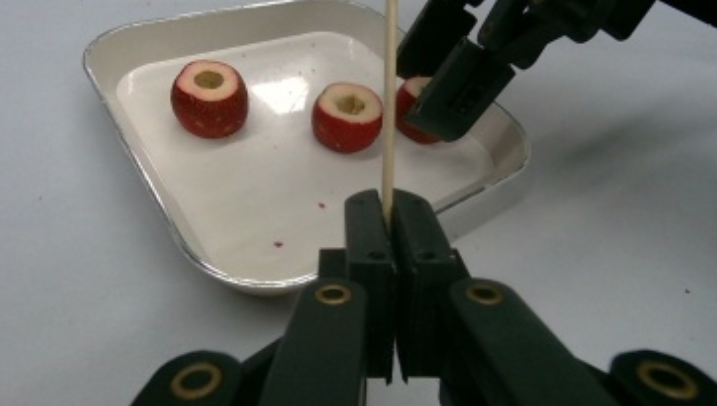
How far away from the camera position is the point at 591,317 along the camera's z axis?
155 millimetres

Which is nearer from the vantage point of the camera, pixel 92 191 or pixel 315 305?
pixel 315 305

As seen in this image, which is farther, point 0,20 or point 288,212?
point 0,20

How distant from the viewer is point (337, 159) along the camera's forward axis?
0.179 meters

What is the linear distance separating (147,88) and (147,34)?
0.026 m

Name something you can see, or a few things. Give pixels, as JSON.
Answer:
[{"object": "thin wooden skewer", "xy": [391, 84]}, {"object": "silver tray", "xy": [216, 262]}]

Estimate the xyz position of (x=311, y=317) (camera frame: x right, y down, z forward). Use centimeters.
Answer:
(-0.7, 1.7, 6.3)

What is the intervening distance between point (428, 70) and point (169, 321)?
0.156 meters

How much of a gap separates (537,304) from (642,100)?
0.190 meters

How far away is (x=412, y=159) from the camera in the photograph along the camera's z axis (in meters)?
0.189

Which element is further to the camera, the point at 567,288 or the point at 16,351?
the point at 567,288

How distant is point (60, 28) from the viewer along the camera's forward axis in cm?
20.6

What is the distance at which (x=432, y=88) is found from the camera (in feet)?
0.518

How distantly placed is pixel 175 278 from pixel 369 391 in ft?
0.225

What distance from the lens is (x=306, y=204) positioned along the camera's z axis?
0.160m

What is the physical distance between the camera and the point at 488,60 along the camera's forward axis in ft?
0.498

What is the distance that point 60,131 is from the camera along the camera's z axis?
163 millimetres

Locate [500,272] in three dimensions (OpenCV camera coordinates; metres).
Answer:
(0.052, 0.026, 0.161)
